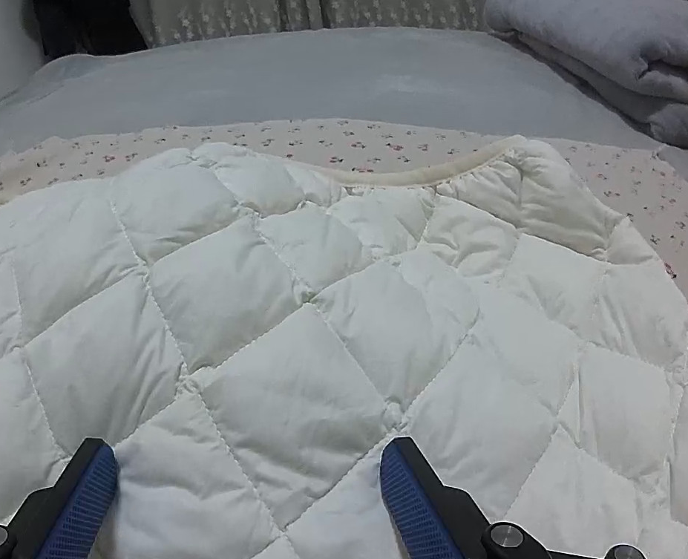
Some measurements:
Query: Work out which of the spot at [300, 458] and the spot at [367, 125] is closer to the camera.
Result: The spot at [300, 458].
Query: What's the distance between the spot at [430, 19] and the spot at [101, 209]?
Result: Approximately 2.197 m.
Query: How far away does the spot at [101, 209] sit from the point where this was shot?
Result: Approximately 0.164 m.
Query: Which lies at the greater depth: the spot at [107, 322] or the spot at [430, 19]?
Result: The spot at [430, 19].
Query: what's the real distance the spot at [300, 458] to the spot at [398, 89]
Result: Approximately 0.613 m.
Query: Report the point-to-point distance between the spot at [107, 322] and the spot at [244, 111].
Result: Approximately 0.491 m.
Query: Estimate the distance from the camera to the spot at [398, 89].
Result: Approximately 0.626 m.
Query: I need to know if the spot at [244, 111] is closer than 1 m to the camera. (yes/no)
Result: Yes.
